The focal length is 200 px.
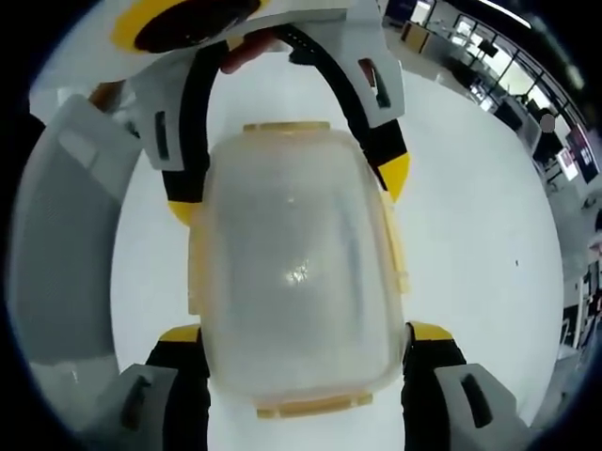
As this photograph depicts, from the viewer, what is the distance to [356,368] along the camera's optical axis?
0.411 ft

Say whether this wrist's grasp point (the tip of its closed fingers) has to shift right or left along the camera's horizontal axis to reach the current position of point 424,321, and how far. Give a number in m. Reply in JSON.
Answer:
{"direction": "right", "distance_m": 0.111}

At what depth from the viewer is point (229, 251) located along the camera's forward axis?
148 millimetres

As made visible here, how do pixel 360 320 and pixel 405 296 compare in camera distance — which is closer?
pixel 360 320

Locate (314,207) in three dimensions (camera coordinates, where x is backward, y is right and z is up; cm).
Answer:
(-16.7, 0.9, 2.1)

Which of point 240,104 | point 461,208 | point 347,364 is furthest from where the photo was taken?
point 240,104

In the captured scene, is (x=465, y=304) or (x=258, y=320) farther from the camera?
(x=465, y=304)

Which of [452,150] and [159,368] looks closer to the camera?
[159,368]

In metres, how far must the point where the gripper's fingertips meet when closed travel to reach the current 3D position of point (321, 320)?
0.017

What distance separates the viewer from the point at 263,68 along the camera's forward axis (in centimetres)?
27.8

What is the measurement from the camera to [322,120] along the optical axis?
230 mm

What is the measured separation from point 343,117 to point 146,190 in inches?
10.74

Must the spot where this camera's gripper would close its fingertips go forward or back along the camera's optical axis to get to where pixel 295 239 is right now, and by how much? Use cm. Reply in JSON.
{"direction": "forward", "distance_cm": 3.2}

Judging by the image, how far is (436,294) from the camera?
0.557ft

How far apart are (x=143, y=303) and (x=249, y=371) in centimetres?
12.8

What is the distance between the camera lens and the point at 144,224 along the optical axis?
0.558 ft

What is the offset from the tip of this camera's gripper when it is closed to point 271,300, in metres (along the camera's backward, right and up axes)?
(-0.015, -0.036, 0.004)

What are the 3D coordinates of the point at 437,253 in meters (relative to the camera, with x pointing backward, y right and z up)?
(-0.185, 0.149, -0.024)

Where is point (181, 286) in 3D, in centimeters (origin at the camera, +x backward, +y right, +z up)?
(-15.6, -11.4, -5.1)

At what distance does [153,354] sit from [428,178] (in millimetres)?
306

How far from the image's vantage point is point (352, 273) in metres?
0.154

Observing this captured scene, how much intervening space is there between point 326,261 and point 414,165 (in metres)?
0.179

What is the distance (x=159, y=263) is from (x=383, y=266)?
21.2 centimetres

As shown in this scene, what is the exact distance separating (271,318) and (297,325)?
0.020 meters

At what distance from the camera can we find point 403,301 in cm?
16.6

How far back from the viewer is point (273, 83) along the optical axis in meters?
0.258

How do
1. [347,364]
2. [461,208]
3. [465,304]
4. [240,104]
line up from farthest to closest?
[240,104], [461,208], [465,304], [347,364]
